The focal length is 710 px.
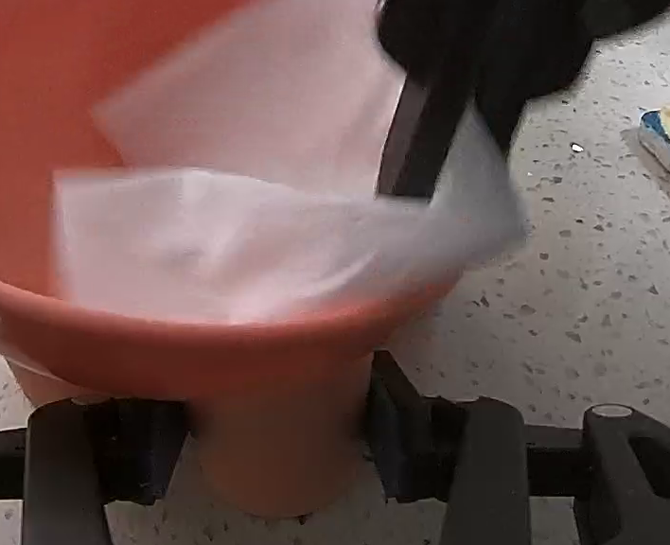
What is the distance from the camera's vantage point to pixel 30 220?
5.71 inches

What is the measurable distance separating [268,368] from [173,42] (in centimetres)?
11.5

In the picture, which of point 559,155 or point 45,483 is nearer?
point 45,483

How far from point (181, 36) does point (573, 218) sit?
13.3 cm

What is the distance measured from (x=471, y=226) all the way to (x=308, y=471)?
0.058 meters

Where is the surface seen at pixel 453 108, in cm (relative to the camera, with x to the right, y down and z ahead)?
(1.9, -2.6, 11.1)

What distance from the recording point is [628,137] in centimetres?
24.8

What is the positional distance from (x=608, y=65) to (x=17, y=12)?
0.787 feet

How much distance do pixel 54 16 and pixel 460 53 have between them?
10.4 centimetres

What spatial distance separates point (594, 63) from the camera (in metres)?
0.284

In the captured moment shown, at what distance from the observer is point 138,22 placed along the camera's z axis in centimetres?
16.9

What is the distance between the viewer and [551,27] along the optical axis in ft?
0.324

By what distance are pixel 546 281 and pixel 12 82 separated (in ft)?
0.503

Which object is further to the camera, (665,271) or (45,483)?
(665,271)

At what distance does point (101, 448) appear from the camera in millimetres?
97

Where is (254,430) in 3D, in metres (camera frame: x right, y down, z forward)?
(-0.013, 0.027, 0.118)

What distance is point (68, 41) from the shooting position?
15.8 cm

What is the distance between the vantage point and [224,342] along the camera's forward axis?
8.5cm

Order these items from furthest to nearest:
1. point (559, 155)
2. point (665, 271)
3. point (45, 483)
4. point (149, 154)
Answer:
point (559, 155) → point (665, 271) → point (149, 154) → point (45, 483)

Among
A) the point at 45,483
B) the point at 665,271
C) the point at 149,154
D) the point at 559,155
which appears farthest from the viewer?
the point at 559,155

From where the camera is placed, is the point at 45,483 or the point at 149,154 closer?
the point at 45,483

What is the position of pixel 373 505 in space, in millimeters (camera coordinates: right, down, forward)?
(9, 53, 154)

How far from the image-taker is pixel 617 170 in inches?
9.25
